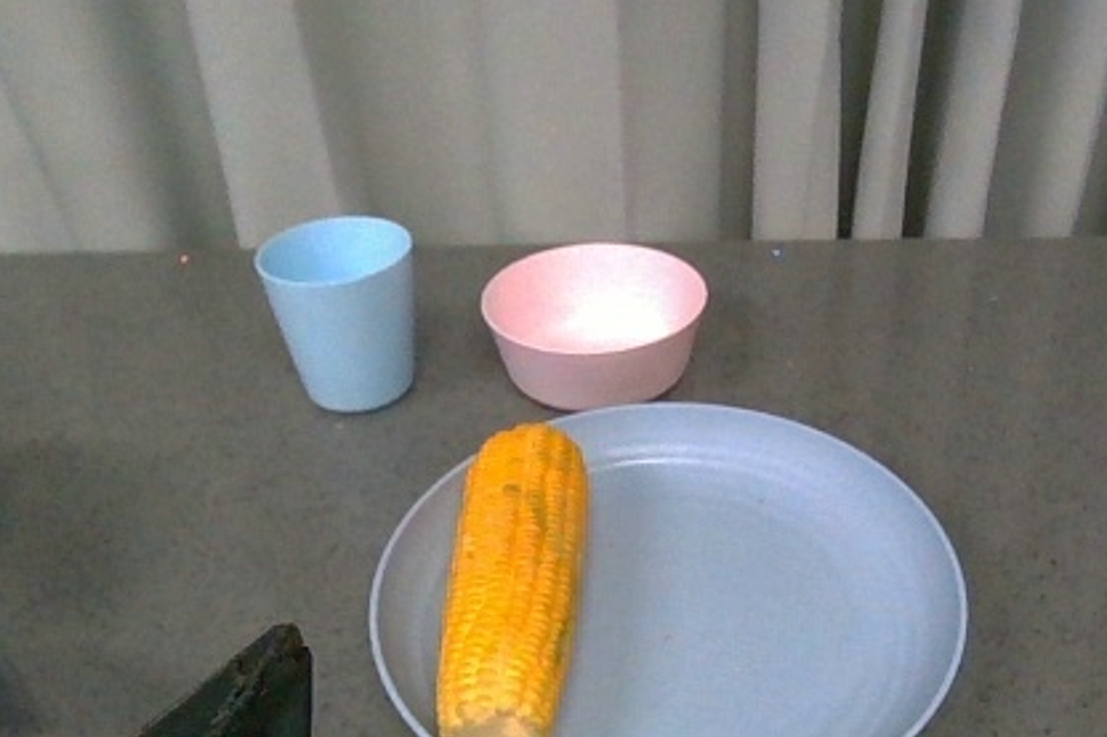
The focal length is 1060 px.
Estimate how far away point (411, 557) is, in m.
0.42
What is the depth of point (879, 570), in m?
0.43
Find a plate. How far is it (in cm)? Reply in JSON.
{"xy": [773, 591], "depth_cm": 43.1}
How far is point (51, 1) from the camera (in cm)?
62.9
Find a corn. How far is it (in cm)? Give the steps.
Pixel: (512, 591)
Opposite edges: (447, 586), (574, 603)
Size in the image = sqrt((574 - 447)**2 + (603 - 586)**2) = 128 px
Real size ~ 4.6 cm
Depth = focal length * real size / size in the image = 1060 * 4.6 / 128 = 38.1 cm
